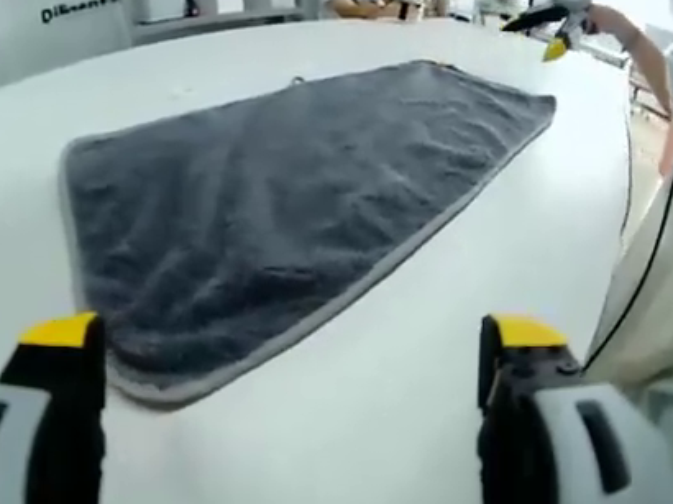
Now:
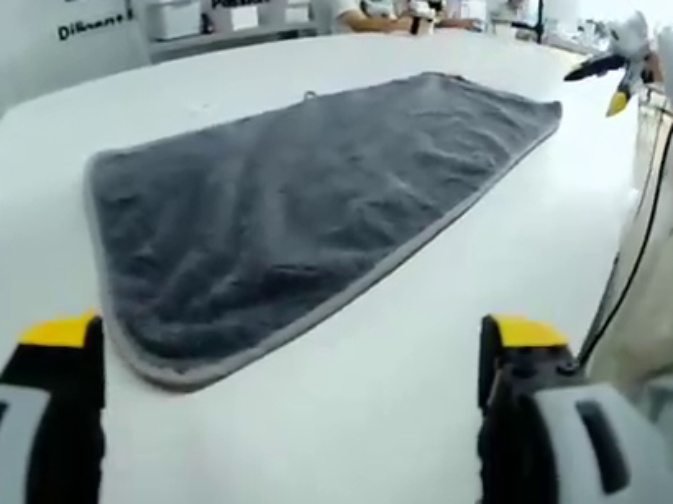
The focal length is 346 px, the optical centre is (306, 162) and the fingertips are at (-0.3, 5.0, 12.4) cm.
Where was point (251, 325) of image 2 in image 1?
[240, 335]
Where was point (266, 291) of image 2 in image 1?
[254, 296]
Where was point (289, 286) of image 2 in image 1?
[280, 291]
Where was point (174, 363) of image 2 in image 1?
[155, 378]
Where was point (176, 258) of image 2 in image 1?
[157, 256]
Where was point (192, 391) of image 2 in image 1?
[177, 409]
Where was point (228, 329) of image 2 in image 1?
[214, 339]
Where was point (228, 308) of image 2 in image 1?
[214, 315]
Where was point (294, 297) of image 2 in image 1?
[286, 304]
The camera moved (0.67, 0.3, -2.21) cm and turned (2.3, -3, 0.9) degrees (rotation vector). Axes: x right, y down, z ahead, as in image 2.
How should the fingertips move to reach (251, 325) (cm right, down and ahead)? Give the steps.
In image 1: (240, 335)
Lens distortion: noticeable, but triangulation still works here
With the camera's turn undone = (240, 335) rotated by (-2.3, 3, -0.9) degrees = (260, 352)
Disparity in y = 352 − 325 = 27 px
Pixels from centre = 352 − 162 = 190 px
Depth = (focal length × move down − pixels from centre × move ahead) / disparity = (346 × 0.3 − 190 × (-2.21)) / 27 = (103.8 − (-419.9)) / 27 = 523.7 / 27 = 19.4 cm
Right of the camera ≈ -3.3 cm
Down from the camera ≈ 10.0 cm
Offset = (right, down, depth) − fingertips = (-3.3, 10.0, 19.4) − (-0.3, 5.0, 12.4) = (-3.0, 5.0, 7.0) cm
Between the fingers? no
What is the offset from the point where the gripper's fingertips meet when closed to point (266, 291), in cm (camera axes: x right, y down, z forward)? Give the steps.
In image 1: (254, 296)
Lens distortion: small
With the camera's turn undone = (254, 296) rotated by (-2.3, 3, -0.9) degrees = (274, 312)
Disparity in y = 312 − 291 = 21 px
Pixels from centre = 312 − 162 = 150 px
Depth = (focal length × move down − pixels from centre × move ahead) / disparity = (346 × 0.3 − 150 × (-2.21)) / 21 = (103.8 − (-331.5)) / 21 = 435.3 / 21 = 20.7 cm
Right of the camera ≈ -2.5 cm
Down from the camera ≈ 8.2 cm
Offset = (right, down, depth) − fingertips = (-2.5, 8.2, 20.7) − (-0.3, 5.0, 12.4) = (-2.2, 3.2, 8.3) cm
Between the fingers? no
